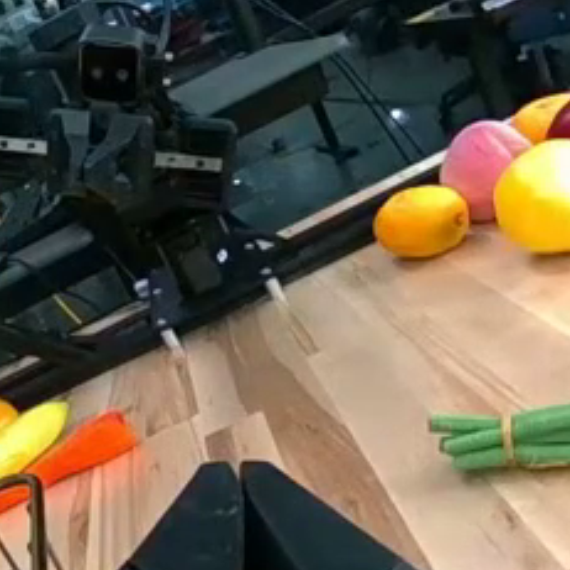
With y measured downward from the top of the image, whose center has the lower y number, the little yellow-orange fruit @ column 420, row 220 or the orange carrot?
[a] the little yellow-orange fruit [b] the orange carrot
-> a
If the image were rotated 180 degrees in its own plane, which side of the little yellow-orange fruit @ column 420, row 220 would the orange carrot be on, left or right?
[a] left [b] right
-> b
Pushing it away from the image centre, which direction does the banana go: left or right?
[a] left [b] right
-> a
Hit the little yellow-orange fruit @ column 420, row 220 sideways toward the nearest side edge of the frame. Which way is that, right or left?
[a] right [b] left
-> a
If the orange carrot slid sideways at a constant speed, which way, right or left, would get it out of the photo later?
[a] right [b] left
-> a
